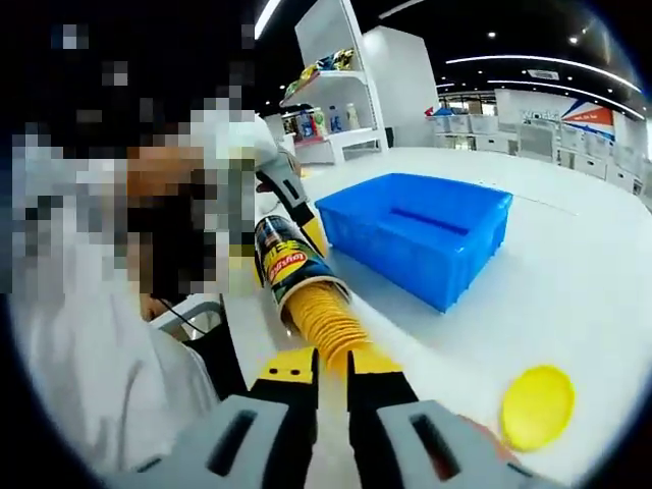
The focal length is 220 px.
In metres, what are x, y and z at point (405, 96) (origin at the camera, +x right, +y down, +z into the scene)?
(0.901, -1.981, 2.251)

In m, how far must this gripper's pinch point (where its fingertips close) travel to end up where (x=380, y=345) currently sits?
0.059

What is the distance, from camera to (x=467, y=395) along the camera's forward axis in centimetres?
10.6

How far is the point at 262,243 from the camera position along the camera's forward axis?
251 mm

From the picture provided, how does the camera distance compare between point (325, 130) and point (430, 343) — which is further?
point (325, 130)

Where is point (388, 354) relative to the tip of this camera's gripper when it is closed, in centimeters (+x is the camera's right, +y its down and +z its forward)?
(3.1, 3.6, 3.3)

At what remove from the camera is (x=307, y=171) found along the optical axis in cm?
111.0

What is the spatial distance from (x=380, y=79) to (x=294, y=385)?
3064 mm

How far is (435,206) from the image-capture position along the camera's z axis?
313 millimetres

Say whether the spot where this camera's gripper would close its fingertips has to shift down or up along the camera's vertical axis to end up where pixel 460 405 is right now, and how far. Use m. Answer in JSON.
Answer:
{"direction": "down", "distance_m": 0.058}

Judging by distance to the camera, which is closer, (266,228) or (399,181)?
(266,228)

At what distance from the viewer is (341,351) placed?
0.122 m

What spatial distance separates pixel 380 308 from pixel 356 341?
89 millimetres

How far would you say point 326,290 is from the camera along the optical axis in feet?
0.567

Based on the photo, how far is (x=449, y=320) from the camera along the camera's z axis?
17.1 centimetres

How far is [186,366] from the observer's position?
18.7cm

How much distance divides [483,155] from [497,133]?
1.727 metres

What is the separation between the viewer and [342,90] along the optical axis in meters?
1.118

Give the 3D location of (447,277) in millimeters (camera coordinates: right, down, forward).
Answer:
(87, 26, 155)

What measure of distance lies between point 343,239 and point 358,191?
0.096m

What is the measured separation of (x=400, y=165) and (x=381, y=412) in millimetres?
818

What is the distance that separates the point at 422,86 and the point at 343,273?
3372 mm

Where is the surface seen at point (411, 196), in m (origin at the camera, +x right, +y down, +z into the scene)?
(0.125, -0.085, 0.348)

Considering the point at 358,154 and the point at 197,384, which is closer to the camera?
the point at 197,384

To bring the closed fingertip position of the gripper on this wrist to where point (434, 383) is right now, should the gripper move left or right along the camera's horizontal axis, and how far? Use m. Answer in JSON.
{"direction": "right", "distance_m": 0.061}

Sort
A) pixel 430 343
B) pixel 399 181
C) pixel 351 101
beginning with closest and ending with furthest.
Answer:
pixel 430 343 → pixel 399 181 → pixel 351 101

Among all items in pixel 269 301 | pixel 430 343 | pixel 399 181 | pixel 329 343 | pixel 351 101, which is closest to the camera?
pixel 329 343
